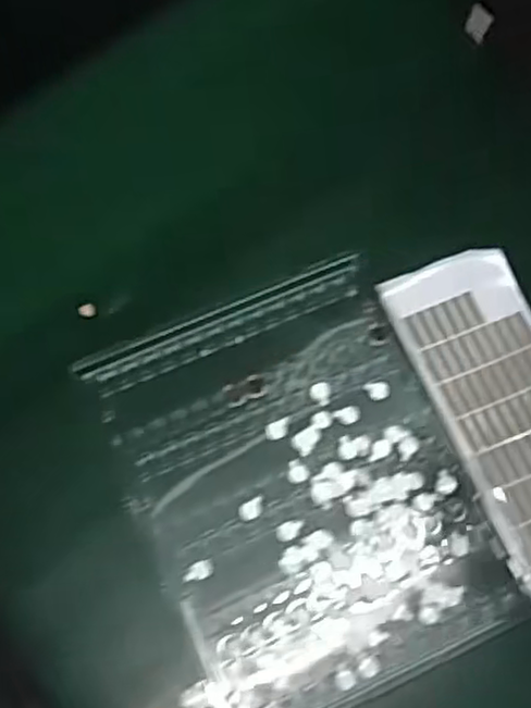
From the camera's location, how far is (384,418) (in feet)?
1.288

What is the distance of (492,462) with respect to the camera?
1.255ft

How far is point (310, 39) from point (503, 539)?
30.3 centimetres

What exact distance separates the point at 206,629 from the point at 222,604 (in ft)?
0.046

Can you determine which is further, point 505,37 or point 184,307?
point 505,37

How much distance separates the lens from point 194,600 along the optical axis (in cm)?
34.9

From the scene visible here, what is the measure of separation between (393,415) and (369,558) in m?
0.076

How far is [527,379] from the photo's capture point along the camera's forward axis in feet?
1.326

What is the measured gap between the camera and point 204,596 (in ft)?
1.151

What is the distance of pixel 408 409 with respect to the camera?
39.5cm

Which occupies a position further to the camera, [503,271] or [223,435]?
[503,271]

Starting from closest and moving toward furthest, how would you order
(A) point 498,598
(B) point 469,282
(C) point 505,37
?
(A) point 498,598 → (B) point 469,282 → (C) point 505,37

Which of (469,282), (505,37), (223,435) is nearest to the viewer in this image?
(223,435)

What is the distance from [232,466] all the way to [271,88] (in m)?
0.217

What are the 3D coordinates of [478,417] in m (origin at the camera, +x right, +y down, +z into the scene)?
(0.111, 0.035, 0.395)

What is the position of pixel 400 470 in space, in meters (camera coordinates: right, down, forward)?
(0.069, 0.060, 0.380)

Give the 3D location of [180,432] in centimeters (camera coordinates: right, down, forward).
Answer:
(-4.3, 4.2, 39.1)

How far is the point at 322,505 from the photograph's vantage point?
1.221 feet

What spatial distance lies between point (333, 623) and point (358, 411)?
0.110 metres

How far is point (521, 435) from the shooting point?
39.0cm

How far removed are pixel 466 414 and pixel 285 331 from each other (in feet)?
0.345

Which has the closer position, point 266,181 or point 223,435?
point 223,435

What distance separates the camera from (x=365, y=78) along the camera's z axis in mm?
477
